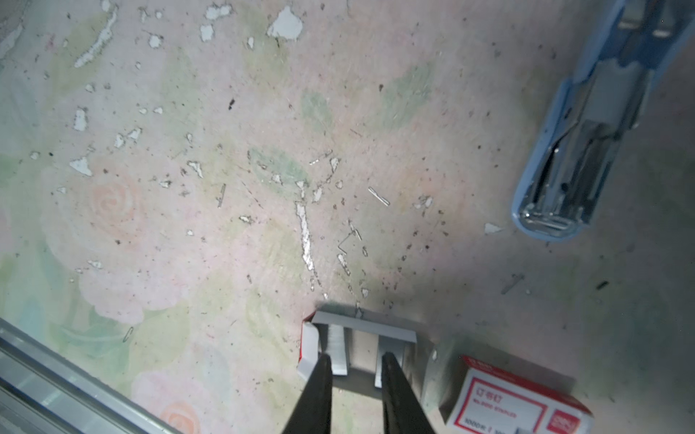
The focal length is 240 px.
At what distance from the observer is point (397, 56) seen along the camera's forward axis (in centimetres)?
10.7

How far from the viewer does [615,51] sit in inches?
3.27

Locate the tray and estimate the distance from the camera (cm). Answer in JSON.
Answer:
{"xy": [366, 324], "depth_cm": 12.2}

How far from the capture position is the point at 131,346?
152 millimetres

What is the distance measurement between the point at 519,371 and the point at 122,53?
250 millimetres

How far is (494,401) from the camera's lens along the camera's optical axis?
0.10 m

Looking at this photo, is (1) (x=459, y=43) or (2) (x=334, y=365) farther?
(2) (x=334, y=365)

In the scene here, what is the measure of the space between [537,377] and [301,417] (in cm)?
11.2

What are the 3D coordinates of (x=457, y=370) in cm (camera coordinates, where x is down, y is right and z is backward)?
(6.3, 4.9, -11.5)

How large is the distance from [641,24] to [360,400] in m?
0.18

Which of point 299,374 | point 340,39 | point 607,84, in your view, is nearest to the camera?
point 607,84

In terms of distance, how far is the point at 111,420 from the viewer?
0.527 feet

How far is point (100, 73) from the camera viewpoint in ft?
0.44

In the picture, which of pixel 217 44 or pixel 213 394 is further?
pixel 213 394

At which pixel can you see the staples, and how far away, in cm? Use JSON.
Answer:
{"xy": [337, 351], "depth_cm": 12.2}

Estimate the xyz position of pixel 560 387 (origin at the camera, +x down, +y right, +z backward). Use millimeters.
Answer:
(69, 95, -112)

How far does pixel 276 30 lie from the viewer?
115 mm

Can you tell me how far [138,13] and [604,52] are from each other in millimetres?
205

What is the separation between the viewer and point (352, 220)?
11.9 cm
